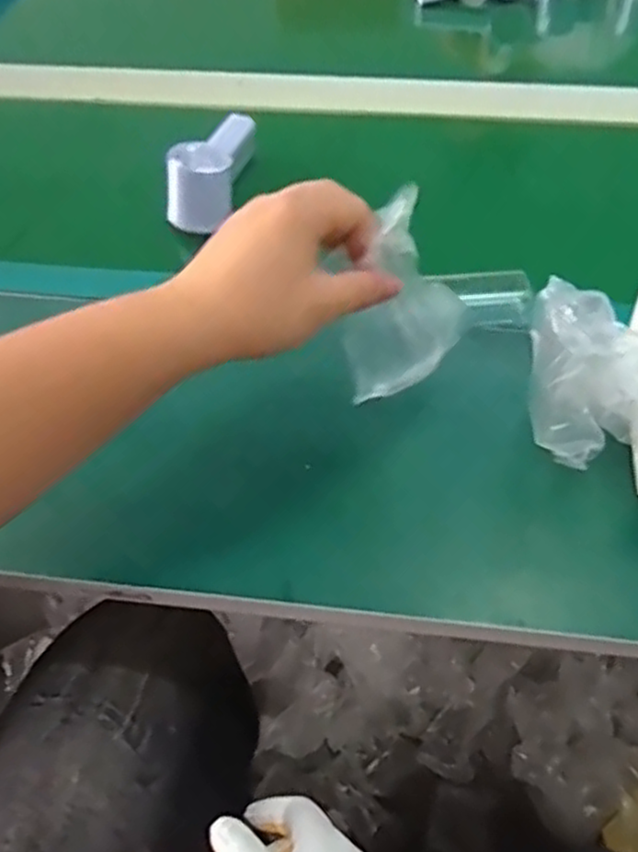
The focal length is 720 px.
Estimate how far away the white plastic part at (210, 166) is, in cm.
66.4
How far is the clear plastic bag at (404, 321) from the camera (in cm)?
46.8
